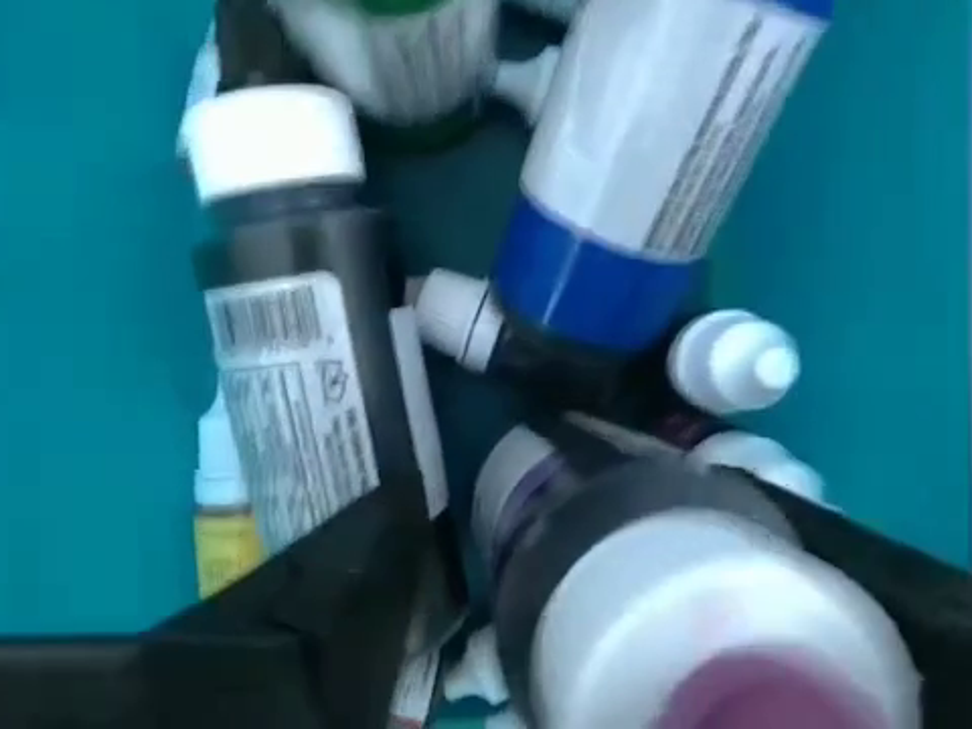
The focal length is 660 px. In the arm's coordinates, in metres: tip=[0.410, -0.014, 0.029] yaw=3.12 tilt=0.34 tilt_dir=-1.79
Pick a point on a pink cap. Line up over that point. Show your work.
Pink cap: pixel (717, 628)
Where the gripper would land: (560, 485)
Error right in the picture ≈ 0.003 m
Error up in the picture ≈ 0.000 m
Picture right, in the arm's axes = (cos(yaw), sin(yaw)) = (cos(3.12), sin(3.12)) = (-1.000, 0.022)
Picture up, in the arm's axes = (-sin(yaw), cos(yaw)) = (-0.022, -1.000)
Move = error right × picture right + error up × picture up = 0.003 × (-1.000, 0.022) + 0.000 × (-0.022, -1.000) = (-0.003, 0.000) m
Goal = tip + move = (0.410, -0.014) + (-0.003, 0.000) = (0.407, -0.014) m
Length of the move = √((-0.003)² + 0.000²) = 0.003 m
Lined up before moving (within 0.02 m)? 0.003 < 0.02, so yes
